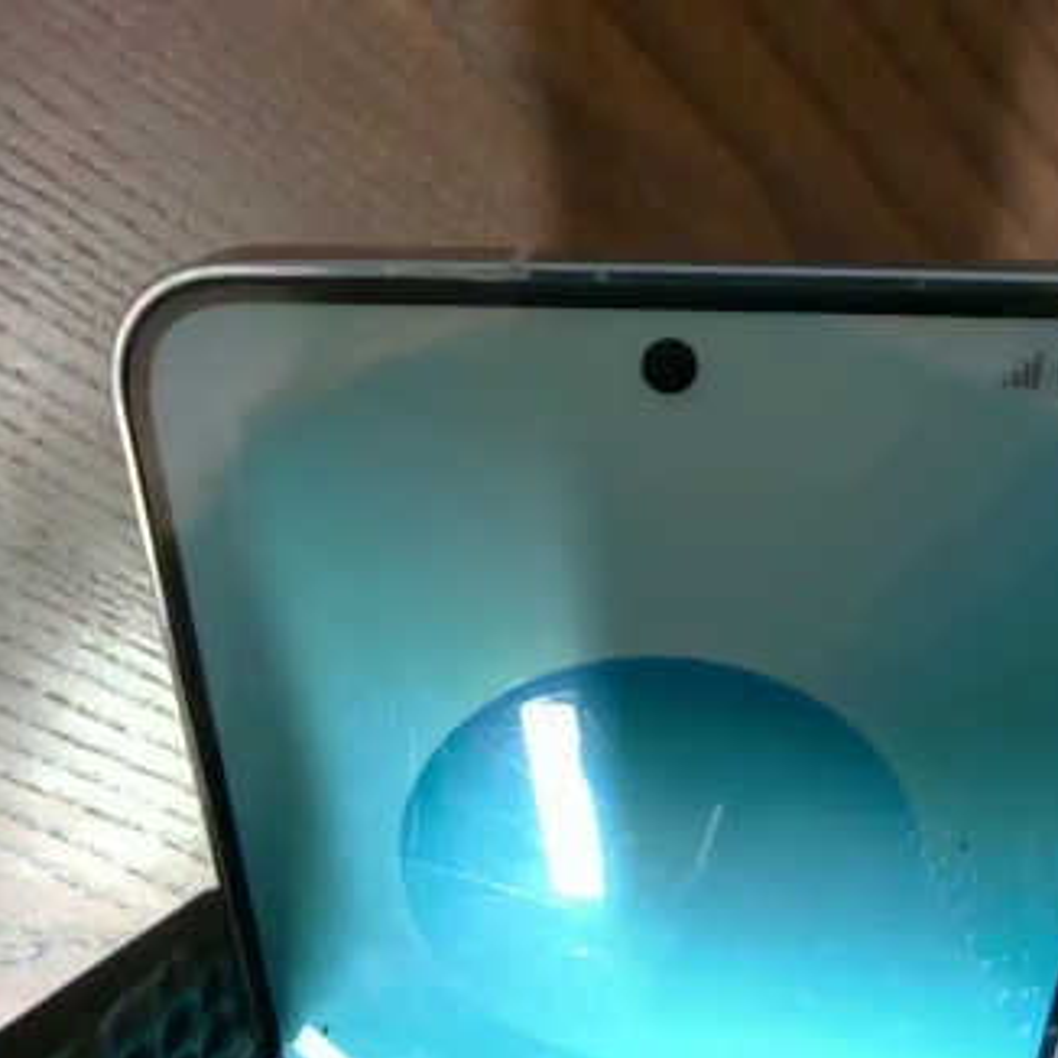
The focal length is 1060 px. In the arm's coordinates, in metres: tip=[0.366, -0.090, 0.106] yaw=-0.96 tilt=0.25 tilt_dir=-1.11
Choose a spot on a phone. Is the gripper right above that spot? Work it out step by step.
Phone: pixel (673, 563)
Going straight down, the gripper lands at: (637, 958)
Gap right in the image ≈ 0.001 m
Gap up in the image ≈ 0.042 m
Image right, in the arm's axes = (cos(yaw), sin(yaw)) = (cos(-0.96), sin(-0.96)) = (0.574, -0.819)
Image up, in the arm's axes = (-sin(yaw), cos(yaw)) = (0.819, 0.574)
Move = gap right · image right + gap up · image up = 0.001 · (0.574, -0.819) + 0.042 · (0.819, 0.574) = (0.035, 0.023) m
Target = tip + move = (0.366, -0.090) + (0.035, 0.023) = (0.401, -0.067) m
Distance to move = √(0.035² + 0.023²) = 0.042 m
Lined up (within 0.02 m)? 0.042 ≥ 0.02, so no
